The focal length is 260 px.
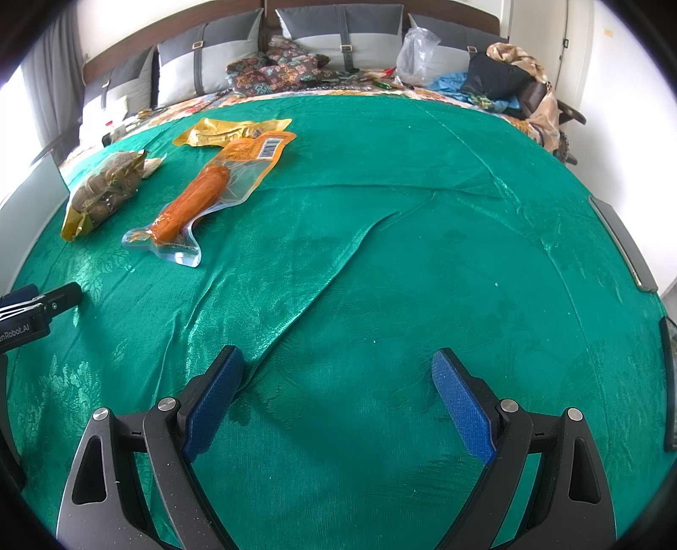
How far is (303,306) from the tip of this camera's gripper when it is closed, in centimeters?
3.0

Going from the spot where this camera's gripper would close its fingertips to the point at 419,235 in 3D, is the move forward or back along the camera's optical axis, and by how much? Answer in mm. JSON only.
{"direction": "forward", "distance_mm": 42}

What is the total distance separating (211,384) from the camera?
0.272ft

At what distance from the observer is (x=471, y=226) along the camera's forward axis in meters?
0.178

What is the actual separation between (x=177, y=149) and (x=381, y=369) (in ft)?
1.246

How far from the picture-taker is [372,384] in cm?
11.3

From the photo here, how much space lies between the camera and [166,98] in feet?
2.807

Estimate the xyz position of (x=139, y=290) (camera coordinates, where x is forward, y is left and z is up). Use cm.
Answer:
(14.5, 13.5, -0.7)

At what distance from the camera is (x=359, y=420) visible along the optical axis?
10.3 centimetres

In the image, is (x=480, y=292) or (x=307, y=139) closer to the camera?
(x=480, y=292)

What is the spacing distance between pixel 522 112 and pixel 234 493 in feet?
4.545

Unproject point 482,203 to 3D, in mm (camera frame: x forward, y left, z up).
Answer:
(199, -133, 69)

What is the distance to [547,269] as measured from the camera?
0.153 m

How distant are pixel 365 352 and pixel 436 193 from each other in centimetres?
15.6

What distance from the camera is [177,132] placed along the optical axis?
348 mm

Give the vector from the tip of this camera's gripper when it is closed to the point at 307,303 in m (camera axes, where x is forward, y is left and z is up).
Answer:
(0.010, 0.015, 0.023)

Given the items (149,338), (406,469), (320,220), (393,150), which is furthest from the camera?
(393,150)

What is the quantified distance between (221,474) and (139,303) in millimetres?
120

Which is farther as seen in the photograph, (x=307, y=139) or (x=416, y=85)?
(x=416, y=85)

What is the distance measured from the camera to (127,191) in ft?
0.689

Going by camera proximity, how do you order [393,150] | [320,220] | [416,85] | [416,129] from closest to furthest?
[320,220]
[393,150]
[416,129]
[416,85]

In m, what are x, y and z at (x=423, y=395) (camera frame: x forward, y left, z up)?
(0.108, -0.042, -0.054)

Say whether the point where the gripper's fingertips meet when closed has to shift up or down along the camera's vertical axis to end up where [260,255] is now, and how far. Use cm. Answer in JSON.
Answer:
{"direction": "up", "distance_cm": 5.2}

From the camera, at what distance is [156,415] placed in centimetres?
6.0

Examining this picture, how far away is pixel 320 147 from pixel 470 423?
275mm

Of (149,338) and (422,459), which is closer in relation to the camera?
(422,459)

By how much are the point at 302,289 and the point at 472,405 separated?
0.105 meters
